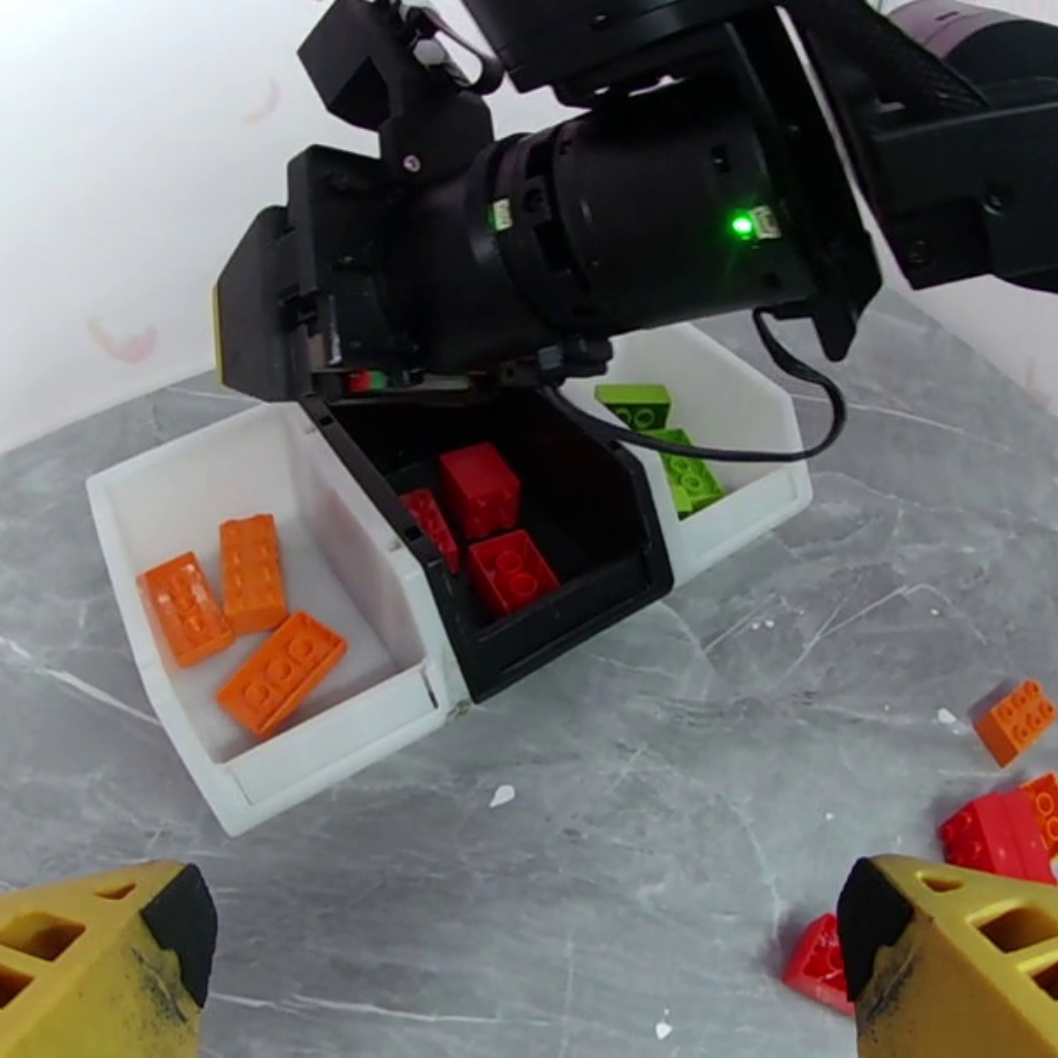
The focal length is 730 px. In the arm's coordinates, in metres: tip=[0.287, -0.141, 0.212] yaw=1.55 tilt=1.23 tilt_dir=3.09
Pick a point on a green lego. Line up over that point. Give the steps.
Green lego: pixel (693, 482)
Going straight down, the gripper lands at: (495, 1027)
Offset right in the image ~ 0.113 m
Offset up in the image ~ 0.301 m
Image right, in the arm's axes = (cos(yaw), sin(yaw)) = (cos(1.55), sin(1.55)) = (0.021, 1.000)
Image up, in the arm's axes = (-sin(yaw), cos(yaw)) = (-1.000, 0.021)
Move = offset right * image right + offset up * image up = 0.113 * (0.021, 1.000) + 0.301 * (-1.000, 0.021) = (-0.299, 0.119) m
Target = tip + move = (0.287, -0.141) + (-0.299, 0.119) = (-0.012, -0.022) m
Length of the move = sqrt((-0.299)**2 + 0.119**2) = 0.322 m
Lined up to begin with (within 0.02 m)? 0.322 >= 0.02, so no
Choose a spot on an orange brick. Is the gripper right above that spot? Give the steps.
Orange brick: pixel (301, 651)
Going straight down, the gripper lands at: (495, 1027)
Offset right in the image ~ -0.098 m
Offset up in the image ~ 0.168 m
Image right, in the arm's axes = (cos(yaw), sin(yaw)) = (cos(1.55), sin(1.55)) = (0.021, 1.000)
Image up, in the arm's axes = (-sin(yaw), cos(yaw)) = (-1.000, 0.021)
Move = offset right * image right + offset up * image up = -0.098 * (0.021, 1.000) + 0.168 * (-1.000, 0.021) = (-0.170, -0.094) m
Target = tip + move = (0.287, -0.141) + (-0.170, -0.094) = (0.117, -0.235) m
Length of the move = sqrt((-0.170)**2 + (-0.094)**2) = 0.194 m
Lined up (within 0.02 m)? 0.194 >= 0.02, so no
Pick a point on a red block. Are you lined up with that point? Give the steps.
Red block: pixel (481, 486)
Going straight down, the gripper lands at: (495, 1027)
Offset right in the image ~ -0.014 m
Offset up in the image ~ 0.264 m
Image right, in the arm's axes = (cos(yaw), sin(yaw)) = (cos(1.55), sin(1.55)) = (0.021, 1.000)
Image up, in the arm's axes = (-sin(yaw), cos(yaw)) = (-1.000, 0.021)
Move = offset right * image right + offset up * image up = -0.014 * (0.021, 1.000) + 0.264 * (-1.000, 0.021) = (-0.264, -0.008) m
Target = tip + move = (0.287, -0.141) + (-0.264, -0.008) = (0.023, -0.149) m
Length of the move = sqrt((-0.264)**2 + (-0.008)**2) = 0.264 m
Lined up (within 0.02 m)? 0.264 >= 0.02, so no
